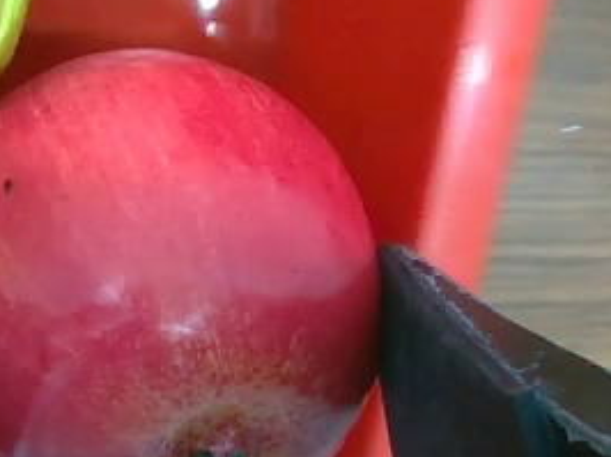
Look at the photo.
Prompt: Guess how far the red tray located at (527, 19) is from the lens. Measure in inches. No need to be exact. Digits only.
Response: 5

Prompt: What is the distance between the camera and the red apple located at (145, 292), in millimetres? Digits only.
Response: 114

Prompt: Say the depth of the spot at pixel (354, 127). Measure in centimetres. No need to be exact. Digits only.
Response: 17

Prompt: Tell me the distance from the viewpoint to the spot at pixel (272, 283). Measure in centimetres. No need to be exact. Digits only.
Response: 12

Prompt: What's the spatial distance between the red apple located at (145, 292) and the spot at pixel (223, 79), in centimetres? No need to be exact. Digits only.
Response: 4

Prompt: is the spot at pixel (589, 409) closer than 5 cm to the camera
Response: Nope.

